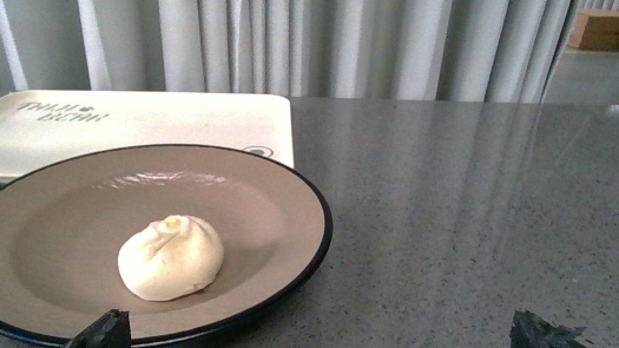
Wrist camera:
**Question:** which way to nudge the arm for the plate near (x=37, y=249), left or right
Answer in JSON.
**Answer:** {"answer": "left"}

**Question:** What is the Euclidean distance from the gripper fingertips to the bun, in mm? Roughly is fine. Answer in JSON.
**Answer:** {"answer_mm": 159}

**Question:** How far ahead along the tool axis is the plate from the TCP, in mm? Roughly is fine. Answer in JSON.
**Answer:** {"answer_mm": 166}

